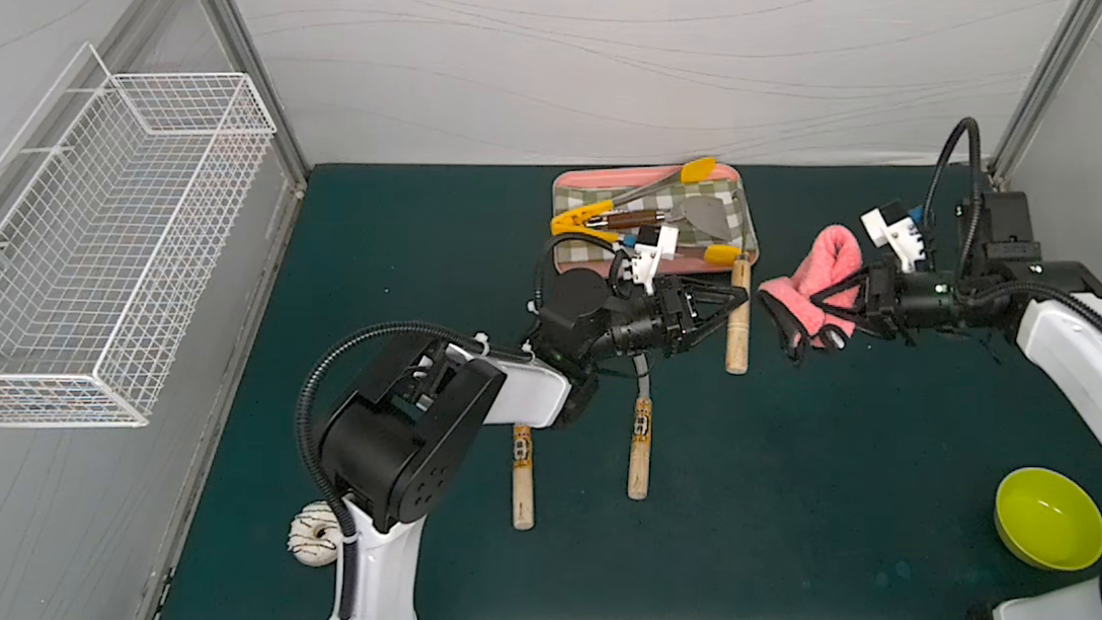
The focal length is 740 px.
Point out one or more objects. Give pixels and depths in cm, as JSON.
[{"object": "lime green bowl", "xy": [1038, 512], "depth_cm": 85.6}, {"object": "white wire basket", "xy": [67, 275], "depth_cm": 69.9}]
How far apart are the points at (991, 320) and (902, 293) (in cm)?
10.4
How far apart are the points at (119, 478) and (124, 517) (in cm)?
5.1
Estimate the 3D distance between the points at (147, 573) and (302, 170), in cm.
62.8
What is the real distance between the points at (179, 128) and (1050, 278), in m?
0.887
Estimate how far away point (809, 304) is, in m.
0.791
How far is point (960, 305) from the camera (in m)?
0.707
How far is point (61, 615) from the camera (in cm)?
72.7
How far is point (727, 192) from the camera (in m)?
1.203
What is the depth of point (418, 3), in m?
1.043
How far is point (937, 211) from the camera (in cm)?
78.2
